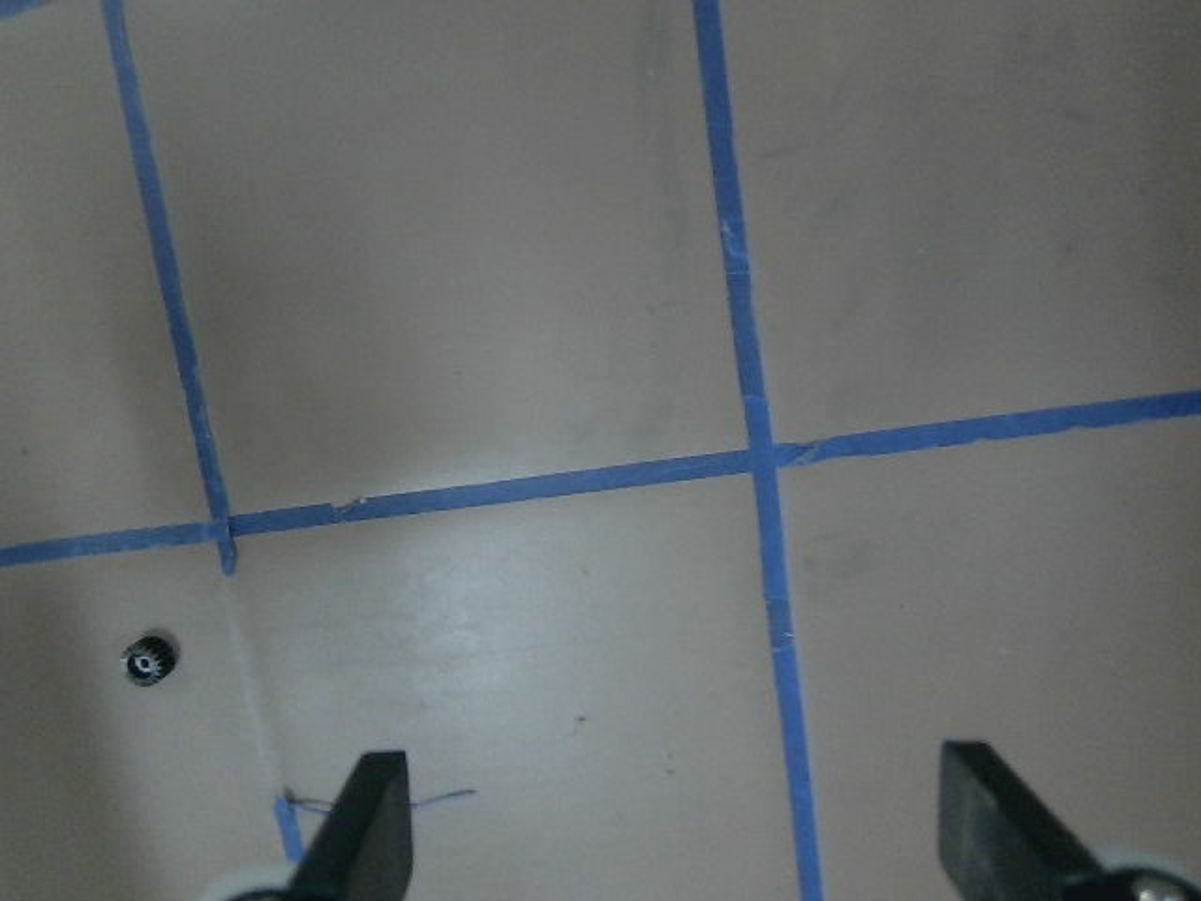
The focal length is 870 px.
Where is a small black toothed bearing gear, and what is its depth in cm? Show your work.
Pixel: (147, 661)
Edges: (127, 677), (170, 644)
Size in the image = sqrt((170 - 127)**2 + (677 - 644)**2) = 54 px
Physical size ~ 2.7 cm
Distance from the camera = focal length * physical size / size in the image = 870 * 2.7 / 54 = 43.5 cm
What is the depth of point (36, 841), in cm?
44.8
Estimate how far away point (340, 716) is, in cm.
41.2
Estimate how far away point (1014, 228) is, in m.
0.335
